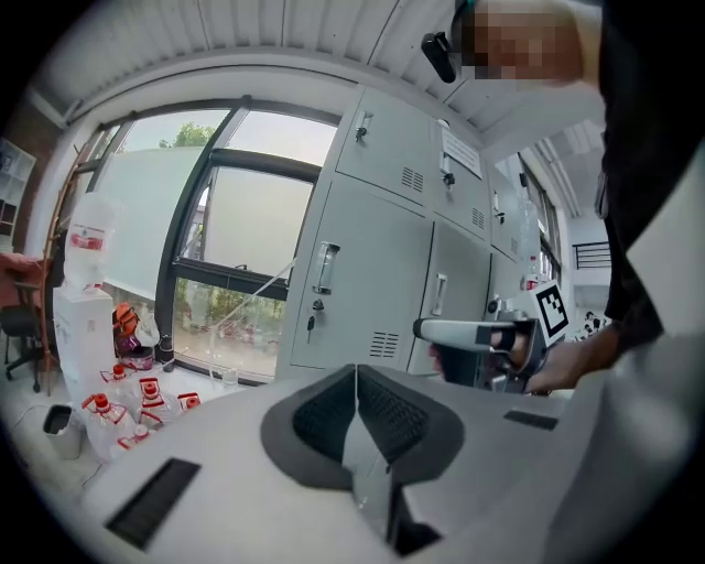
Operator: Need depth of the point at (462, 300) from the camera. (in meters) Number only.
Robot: 0.443
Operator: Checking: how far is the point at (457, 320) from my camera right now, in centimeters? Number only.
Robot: 43.7
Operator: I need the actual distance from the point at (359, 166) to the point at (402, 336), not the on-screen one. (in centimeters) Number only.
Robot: 43.4
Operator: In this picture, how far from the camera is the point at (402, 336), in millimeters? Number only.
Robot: 389
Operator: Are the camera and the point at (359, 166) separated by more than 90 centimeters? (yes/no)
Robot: No
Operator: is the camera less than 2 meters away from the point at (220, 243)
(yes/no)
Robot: Yes
